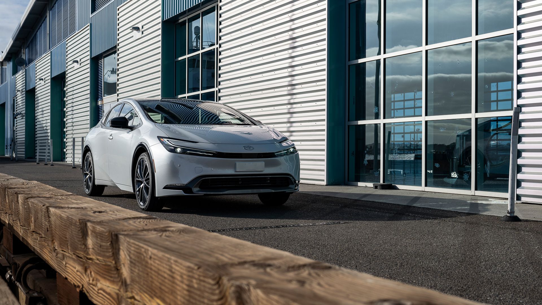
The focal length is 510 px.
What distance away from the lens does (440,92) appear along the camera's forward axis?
8383 millimetres

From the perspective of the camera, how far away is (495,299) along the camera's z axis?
253 centimetres

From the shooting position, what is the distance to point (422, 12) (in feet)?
28.9

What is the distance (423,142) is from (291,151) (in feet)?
11.6

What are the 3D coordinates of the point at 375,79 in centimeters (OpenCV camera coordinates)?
(196, -136, 949)

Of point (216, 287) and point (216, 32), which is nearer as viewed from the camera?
point (216, 287)

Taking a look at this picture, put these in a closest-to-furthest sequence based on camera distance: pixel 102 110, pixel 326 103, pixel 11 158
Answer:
pixel 326 103 < pixel 102 110 < pixel 11 158

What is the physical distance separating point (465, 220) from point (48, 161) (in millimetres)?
24040

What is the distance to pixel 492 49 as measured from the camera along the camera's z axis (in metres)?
7.61

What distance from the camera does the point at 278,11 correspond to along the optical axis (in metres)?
11.3

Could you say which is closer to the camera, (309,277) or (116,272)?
(309,277)

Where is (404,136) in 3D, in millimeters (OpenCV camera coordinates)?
(2358, -286, 8945)

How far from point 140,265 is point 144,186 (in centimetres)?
454

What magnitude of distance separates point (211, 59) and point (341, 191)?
7181 millimetres

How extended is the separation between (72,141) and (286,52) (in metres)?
13.2

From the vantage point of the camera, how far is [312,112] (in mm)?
10258

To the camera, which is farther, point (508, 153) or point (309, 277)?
point (508, 153)

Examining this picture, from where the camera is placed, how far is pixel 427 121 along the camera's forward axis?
8.56 meters

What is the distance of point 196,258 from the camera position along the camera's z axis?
4.03ft

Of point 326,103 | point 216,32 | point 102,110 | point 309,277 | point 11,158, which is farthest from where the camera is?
point 11,158

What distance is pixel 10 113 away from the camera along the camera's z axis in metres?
39.6

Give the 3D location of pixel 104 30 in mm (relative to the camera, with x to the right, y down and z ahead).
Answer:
(-6760, -4951, 20609)

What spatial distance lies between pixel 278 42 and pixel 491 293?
9197 millimetres
